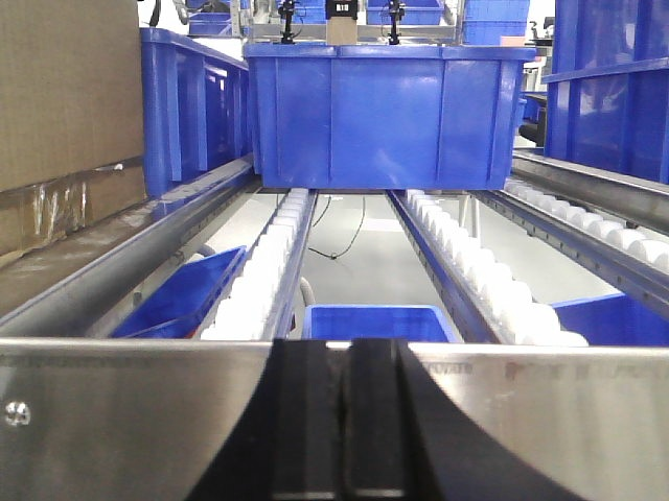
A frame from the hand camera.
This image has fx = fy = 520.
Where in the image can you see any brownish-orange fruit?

no brownish-orange fruit in this image

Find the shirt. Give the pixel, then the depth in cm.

can't see any shirt

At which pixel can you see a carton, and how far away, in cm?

(68,116), 39 centimeters

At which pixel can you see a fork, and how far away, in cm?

can't see any fork

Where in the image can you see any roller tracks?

(267,271)

